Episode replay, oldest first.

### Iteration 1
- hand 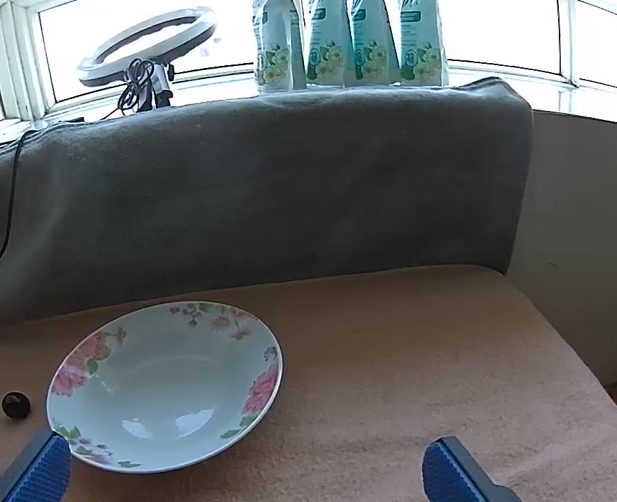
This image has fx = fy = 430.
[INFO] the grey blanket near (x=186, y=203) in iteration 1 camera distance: 35.9 centimeters

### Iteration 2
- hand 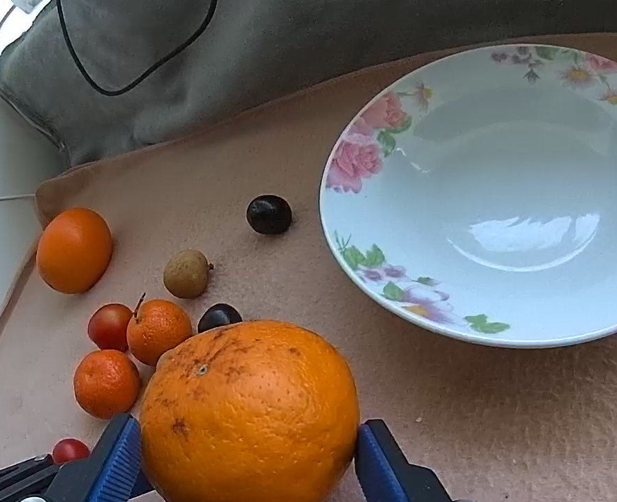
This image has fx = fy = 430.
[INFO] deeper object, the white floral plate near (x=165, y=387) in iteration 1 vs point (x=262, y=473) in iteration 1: The white floral plate near (x=165, y=387) in iteration 1

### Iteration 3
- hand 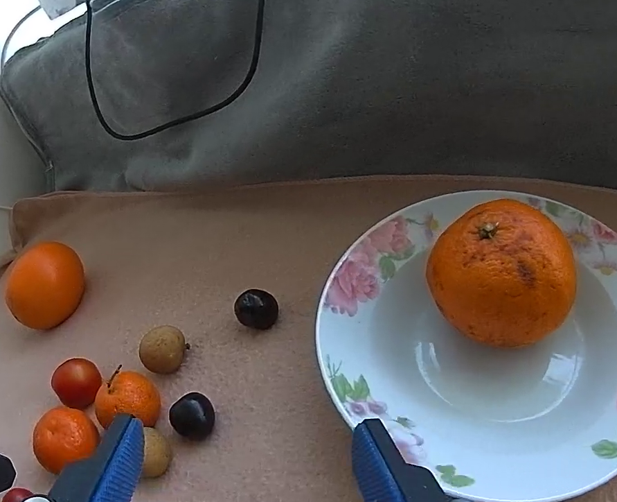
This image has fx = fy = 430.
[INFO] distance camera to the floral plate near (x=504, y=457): 14.3 centimeters

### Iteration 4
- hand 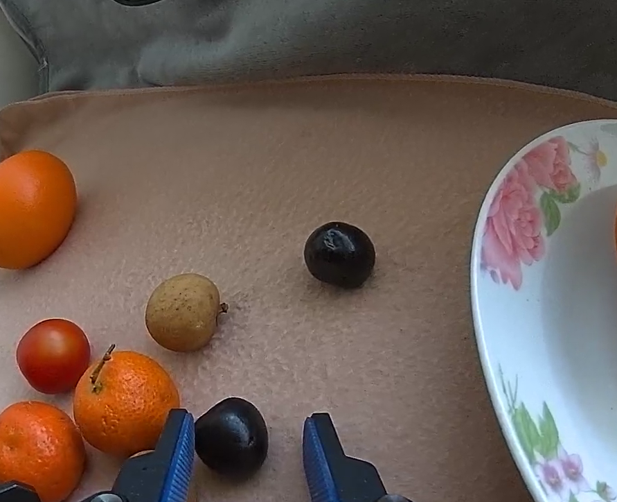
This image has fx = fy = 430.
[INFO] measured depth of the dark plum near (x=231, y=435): 11.3 centimeters

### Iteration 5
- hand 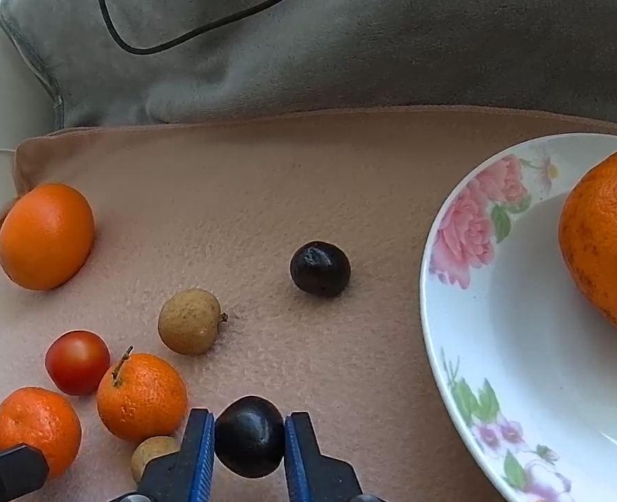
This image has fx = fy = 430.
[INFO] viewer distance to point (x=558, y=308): 14.2 centimeters
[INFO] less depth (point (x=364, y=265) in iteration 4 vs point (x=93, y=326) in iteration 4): Point (x=364, y=265) in iteration 4
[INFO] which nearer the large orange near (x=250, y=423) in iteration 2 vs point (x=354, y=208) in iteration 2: The large orange near (x=250, y=423) in iteration 2
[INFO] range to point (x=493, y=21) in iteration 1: 107.0 centimeters
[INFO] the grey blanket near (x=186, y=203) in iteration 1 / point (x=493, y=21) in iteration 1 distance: 118.5 centimeters
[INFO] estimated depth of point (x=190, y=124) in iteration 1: 33.6 centimeters
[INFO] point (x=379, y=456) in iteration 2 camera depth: 9.5 centimeters
